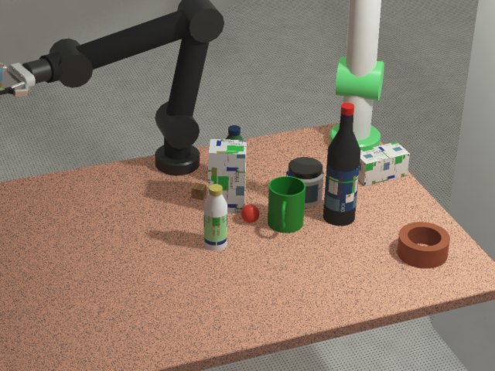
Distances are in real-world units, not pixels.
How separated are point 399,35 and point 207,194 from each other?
2.98 metres

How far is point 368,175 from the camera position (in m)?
2.82

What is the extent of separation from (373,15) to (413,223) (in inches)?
20.35

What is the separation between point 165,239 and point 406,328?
4.303 ft

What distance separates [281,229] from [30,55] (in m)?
2.65

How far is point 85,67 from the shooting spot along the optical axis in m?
2.71

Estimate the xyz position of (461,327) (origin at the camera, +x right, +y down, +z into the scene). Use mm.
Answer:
(655, 435, 3508)

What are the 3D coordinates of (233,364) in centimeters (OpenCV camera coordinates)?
(-4.4, 55.0, 351.9)

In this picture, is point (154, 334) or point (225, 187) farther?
point (225, 187)

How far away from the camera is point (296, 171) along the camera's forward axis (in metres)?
2.71

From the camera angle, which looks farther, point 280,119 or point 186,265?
point 280,119

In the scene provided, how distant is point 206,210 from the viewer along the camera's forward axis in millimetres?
2547

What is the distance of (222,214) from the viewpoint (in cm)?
254.7

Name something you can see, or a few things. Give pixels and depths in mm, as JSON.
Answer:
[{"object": "bottle", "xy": [342, 172], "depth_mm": 2610}, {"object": "ball", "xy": [250, 213], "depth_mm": 2664}]

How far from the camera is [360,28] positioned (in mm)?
2767

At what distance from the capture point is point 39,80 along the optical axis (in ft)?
8.77

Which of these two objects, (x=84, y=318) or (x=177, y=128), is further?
(x=177, y=128)

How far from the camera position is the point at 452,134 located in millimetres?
4753
